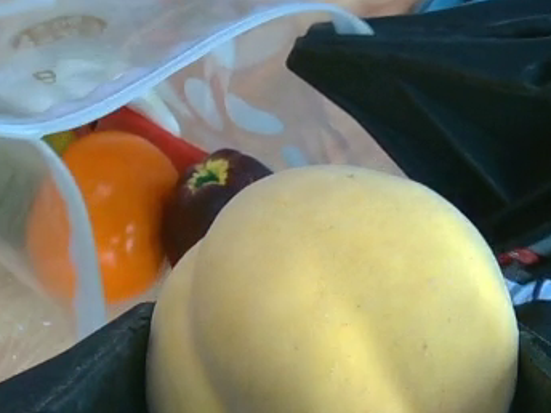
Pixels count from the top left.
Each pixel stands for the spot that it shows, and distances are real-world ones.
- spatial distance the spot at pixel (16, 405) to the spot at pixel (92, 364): 1.9 centimetres
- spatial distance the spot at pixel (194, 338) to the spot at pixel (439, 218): 5.0 centimetres
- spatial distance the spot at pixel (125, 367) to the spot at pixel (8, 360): 27.7 centimetres
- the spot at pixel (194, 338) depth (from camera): 11.2 centimetres
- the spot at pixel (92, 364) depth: 10.8 centimetres
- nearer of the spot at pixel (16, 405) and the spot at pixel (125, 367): The spot at pixel (16, 405)
